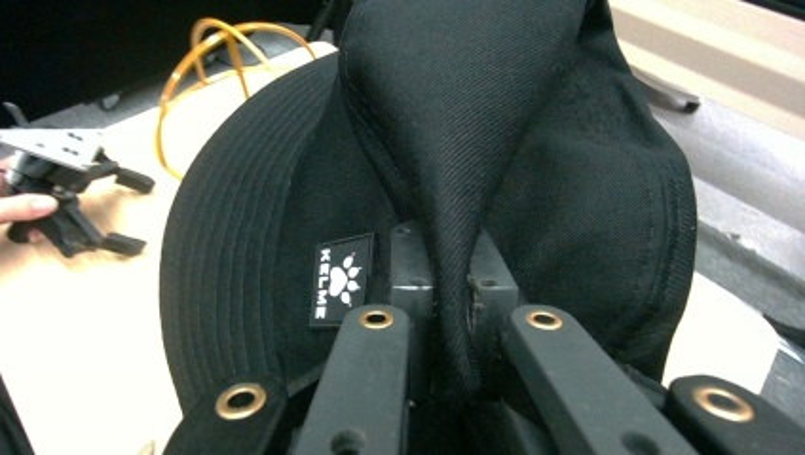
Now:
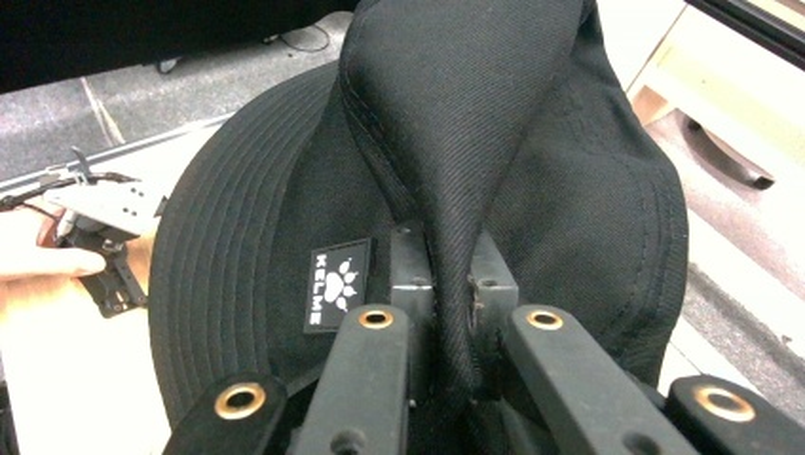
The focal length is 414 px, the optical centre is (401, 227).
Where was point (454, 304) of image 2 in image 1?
moved
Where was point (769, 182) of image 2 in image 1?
[696, 105]
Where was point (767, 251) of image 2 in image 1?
[706, 165]
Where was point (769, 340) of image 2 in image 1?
[721, 241]
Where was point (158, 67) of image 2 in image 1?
[101, 104]
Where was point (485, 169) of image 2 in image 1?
moved
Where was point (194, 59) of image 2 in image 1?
[135, 92]
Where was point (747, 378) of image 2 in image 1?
[706, 277]
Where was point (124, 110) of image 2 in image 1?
hidden
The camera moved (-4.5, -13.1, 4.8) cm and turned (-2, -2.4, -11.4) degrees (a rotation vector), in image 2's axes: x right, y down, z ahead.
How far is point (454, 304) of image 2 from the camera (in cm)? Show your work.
Match in image 1: it moved, so can't triangulate
Depth by eye: about 8.2 cm
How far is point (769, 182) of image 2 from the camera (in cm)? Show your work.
Match in image 1: (696, 105)
Lens distortion: small
Without the rotation = (696, 105) rotated by (2, 2.4, 11.4) degrees = (746, 150)
Disparity in y = 150 - 182 = -32 px
Pixels from centre = 150 - 227 = -77 px
Depth = (focal length * move down - pixels from centre * move ahead) / disparity = (414 * (-13.1) - (-77) * 4.8) / (-32) = (-5423.4 - (-369.6)) / (-32) = -5053.8 / (-32) = 157.9 cm
